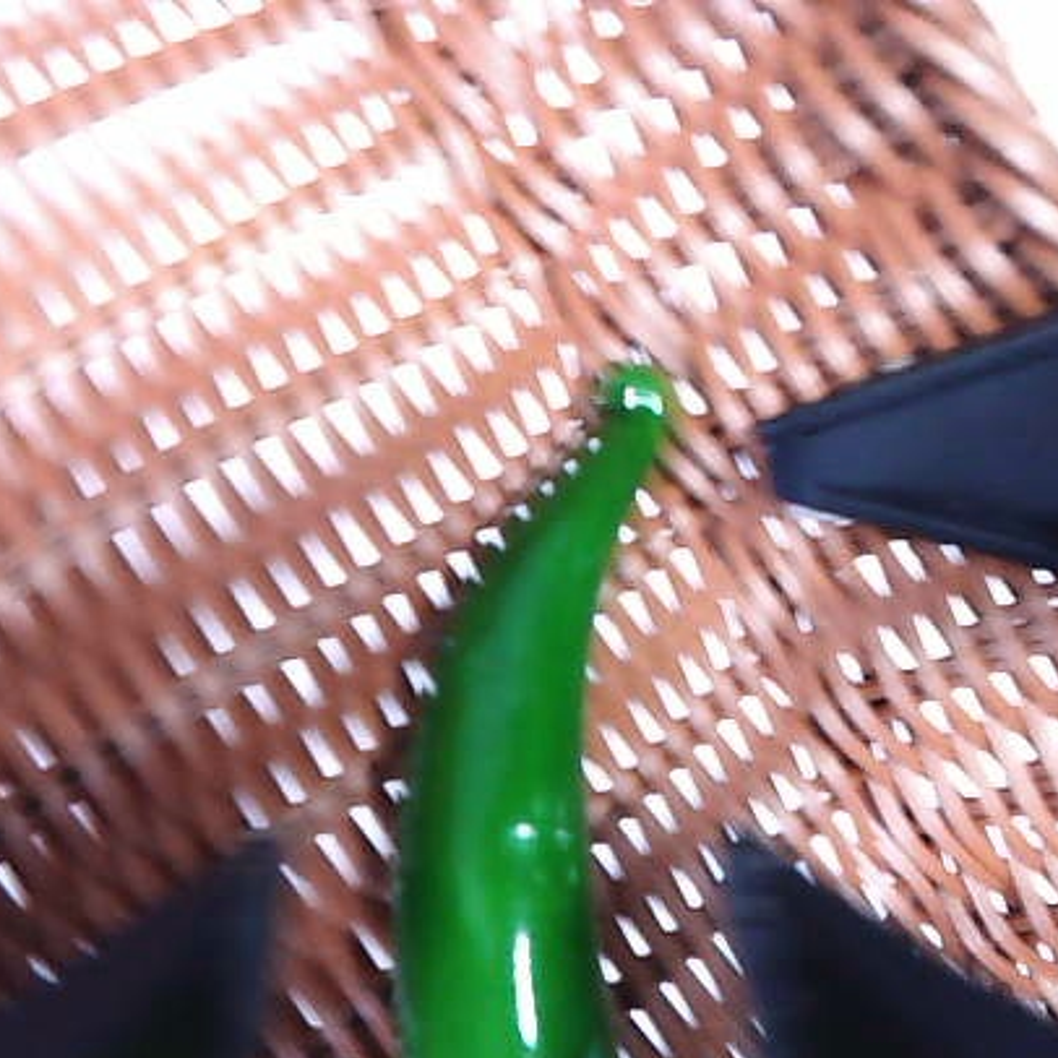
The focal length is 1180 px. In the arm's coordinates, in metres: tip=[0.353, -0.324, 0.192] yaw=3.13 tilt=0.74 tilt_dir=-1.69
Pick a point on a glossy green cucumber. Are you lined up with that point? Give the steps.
Glossy green cucumber: at (509, 1046)
Where the gripper would land if it went straight down: (503, 866)
Error right in the image ≈ -0.004 m
Error up in the image ≈ -0.020 m
Image right, in the arm's axes = (cos(yaw), sin(yaw)) = (cos(3.13), sin(3.13)) = (-1.000, 0.012)
Image up, in the arm's axes = (-sin(yaw), cos(yaw)) = (-0.012, -1.000)
Move = error right × image right + error up × image up = -0.004 × (-1.000, 0.012) + (-0.020) × (-0.012, -1.000) = (0.004, 0.020) m
Goal = tip + move = (0.353, -0.324) + (0.004, 0.020) = (0.357, -0.304) m
Distance to move = √(0.004² + 0.020²) = 0.02040 m
Lined up (within 0.02 m)? 0.02040 ≥ 0.02, so no
